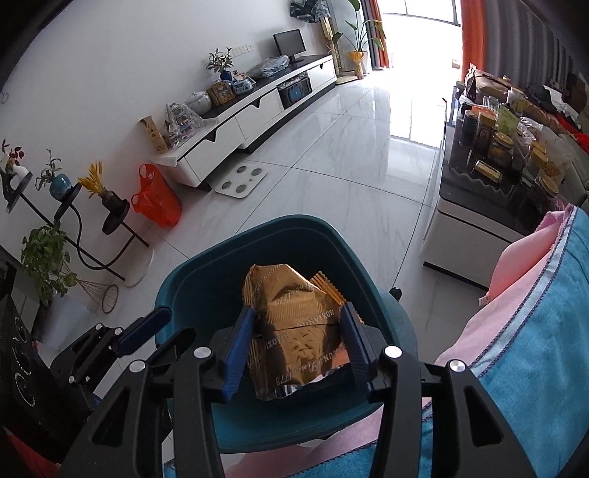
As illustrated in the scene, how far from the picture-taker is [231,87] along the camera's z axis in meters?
1.287

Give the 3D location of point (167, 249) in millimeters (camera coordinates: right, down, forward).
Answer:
(-804, -34, 1249)

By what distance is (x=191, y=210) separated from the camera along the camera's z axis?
137.9 centimetres

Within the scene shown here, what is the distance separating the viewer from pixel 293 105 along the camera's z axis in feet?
5.508

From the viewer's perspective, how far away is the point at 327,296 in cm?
12.7

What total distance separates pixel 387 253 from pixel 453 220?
1.337 ft

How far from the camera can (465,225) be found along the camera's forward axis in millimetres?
526

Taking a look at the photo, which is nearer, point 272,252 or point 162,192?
point 272,252

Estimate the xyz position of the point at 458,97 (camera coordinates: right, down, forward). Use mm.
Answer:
(1003, -976, 864)

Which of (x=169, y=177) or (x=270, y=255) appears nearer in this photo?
(x=270, y=255)

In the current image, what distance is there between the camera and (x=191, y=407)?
0.164 ft

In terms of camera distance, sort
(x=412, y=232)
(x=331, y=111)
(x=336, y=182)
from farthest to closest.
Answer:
1. (x=331, y=111)
2. (x=336, y=182)
3. (x=412, y=232)

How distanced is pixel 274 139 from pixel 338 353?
179.0cm

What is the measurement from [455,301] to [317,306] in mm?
889

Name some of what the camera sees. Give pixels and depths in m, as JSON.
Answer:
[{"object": "gold wrapper", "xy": [295, 329], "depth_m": 0.111}]

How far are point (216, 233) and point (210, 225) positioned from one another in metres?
0.087

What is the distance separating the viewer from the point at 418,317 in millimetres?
744

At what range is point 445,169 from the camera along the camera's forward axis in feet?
1.865
